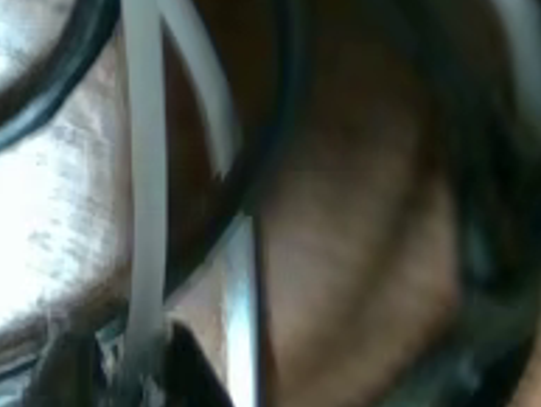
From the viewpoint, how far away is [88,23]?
0.101 metres

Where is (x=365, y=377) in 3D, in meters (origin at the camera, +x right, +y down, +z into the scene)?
(0.012, 0.023, 0.129)

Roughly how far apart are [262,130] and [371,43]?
0.053ft

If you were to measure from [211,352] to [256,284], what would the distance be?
0.46 inches

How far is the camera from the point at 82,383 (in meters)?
0.087

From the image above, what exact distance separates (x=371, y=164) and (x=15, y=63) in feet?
0.146

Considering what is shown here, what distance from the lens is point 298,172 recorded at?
0.371 ft

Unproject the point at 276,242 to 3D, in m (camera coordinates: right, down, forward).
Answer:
(0.000, 0.005, 0.118)

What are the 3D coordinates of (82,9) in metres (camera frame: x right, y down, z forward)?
(-0.021, -0.022, 0.100)

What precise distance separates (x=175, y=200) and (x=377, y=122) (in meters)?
0.026

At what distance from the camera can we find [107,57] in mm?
103

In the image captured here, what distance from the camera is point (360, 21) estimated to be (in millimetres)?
105

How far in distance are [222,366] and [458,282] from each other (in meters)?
0.032

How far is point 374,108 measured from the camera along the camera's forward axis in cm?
11.0

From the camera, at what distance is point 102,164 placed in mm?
110

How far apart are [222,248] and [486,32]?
0.132 feet

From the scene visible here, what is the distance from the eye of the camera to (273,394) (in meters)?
0.130

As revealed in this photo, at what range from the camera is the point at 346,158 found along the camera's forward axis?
0.113 m
